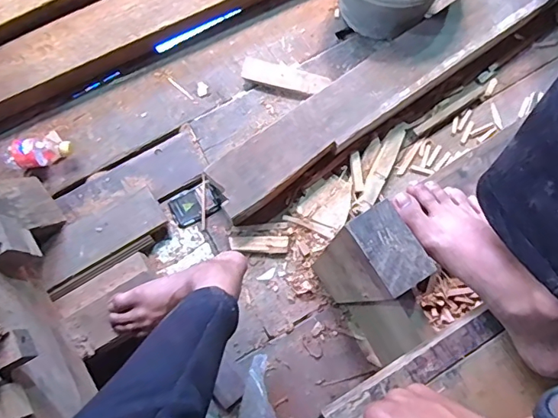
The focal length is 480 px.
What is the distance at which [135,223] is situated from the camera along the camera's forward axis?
972 millimetres

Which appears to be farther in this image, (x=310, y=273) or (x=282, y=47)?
(x=282, y=47)

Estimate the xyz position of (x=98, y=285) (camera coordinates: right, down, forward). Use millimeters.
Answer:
(-296, 125, 786)

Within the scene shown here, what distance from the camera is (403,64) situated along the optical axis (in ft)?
3.23

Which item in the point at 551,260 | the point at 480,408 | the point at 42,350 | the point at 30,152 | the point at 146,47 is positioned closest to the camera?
the point at 551,260

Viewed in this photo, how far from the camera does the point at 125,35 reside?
997mm

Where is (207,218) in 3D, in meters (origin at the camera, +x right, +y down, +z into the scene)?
(-0.152, 0.020, 1.017)

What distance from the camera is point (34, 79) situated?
1003 mm

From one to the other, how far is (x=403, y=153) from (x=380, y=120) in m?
0.11

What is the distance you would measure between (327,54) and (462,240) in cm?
72.0

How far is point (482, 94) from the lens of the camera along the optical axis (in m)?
1.08

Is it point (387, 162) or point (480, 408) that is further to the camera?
point (387, 162)

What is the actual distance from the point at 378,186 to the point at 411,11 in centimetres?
35.1

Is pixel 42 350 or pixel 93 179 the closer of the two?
pixel 42 350

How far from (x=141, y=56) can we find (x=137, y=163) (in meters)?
0.24

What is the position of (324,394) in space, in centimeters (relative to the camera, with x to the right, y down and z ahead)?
(9.0, 36.7, 94.9)

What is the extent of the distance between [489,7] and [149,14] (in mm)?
713

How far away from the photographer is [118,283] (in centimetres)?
78.9

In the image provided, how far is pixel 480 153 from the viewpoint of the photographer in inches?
22.58

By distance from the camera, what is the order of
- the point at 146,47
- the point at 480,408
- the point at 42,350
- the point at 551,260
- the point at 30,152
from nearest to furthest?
the point at 551,260, the point at 480,408, the point at 42,350, the point at 30,152, the point at 146,47

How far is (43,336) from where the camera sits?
60.5cm

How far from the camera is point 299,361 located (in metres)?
0.96

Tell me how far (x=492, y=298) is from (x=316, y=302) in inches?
21.70
